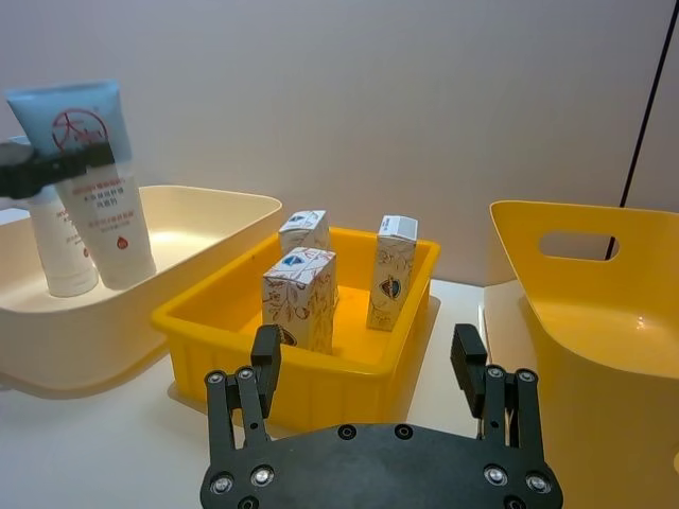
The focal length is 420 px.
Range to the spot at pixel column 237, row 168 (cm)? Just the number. 58.3
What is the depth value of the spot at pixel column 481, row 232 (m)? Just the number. 0.493
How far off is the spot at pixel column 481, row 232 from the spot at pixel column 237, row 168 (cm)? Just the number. 33.8
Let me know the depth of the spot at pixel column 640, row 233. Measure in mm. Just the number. 421
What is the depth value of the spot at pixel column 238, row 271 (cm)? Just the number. 38.9
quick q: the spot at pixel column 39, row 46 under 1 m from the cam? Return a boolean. True
